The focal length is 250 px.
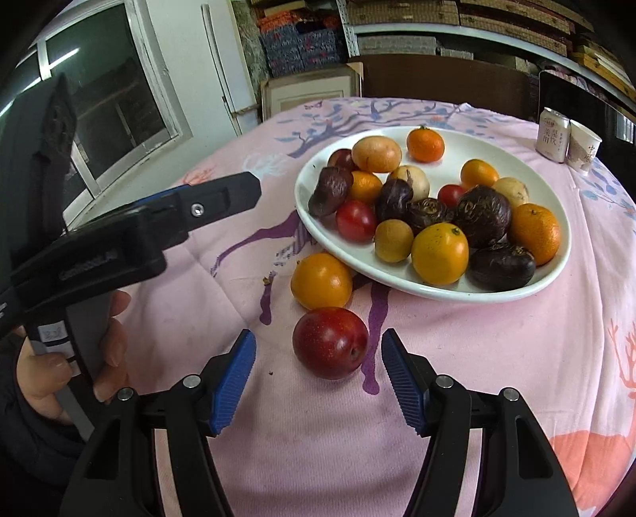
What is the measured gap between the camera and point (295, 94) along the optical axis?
1112 millimetres

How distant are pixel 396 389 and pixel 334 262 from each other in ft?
0.26

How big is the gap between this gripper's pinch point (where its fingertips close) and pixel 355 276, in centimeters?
5.8

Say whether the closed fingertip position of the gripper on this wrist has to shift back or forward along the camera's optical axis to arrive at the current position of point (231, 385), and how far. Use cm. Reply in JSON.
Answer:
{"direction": "back", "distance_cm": 4.6}

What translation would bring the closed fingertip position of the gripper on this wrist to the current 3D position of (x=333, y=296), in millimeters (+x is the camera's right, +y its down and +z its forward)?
(7, -22, 9)

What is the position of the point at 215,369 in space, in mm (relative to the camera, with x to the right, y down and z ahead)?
(-41, 39, 85)

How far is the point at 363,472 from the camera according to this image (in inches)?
3.52

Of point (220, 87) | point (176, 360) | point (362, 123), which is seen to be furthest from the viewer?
point (220, 87)

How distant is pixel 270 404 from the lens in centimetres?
12.3

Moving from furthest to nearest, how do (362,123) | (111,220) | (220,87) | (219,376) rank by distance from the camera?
(220,87)
(362,123)
(219,376)
(111,220)

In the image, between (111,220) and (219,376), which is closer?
(111,220)

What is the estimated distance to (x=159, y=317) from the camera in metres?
0.18

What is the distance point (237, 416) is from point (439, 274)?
0.473ft

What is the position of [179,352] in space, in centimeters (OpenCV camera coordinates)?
(-10.5, 6.0, 15.4)

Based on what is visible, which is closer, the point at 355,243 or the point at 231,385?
the point at 231,385

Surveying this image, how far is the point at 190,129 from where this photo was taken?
3.370 ft

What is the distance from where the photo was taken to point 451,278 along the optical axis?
5.00 inches

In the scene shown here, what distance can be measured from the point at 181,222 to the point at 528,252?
0.18 metres

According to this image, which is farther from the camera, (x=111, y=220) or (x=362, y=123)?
(x=362, y=123)

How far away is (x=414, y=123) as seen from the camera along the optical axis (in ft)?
1.22

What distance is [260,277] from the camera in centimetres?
19.1

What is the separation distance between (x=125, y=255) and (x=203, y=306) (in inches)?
4.82

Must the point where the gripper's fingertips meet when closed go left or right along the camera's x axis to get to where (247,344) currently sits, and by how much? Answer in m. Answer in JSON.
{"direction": "left", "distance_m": 0.035}

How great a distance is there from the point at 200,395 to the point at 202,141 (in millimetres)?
1434

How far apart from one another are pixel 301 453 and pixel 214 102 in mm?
1538

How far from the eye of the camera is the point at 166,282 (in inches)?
8.00

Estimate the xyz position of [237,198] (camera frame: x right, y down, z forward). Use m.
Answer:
(-0.038, -0.033, 0.105)
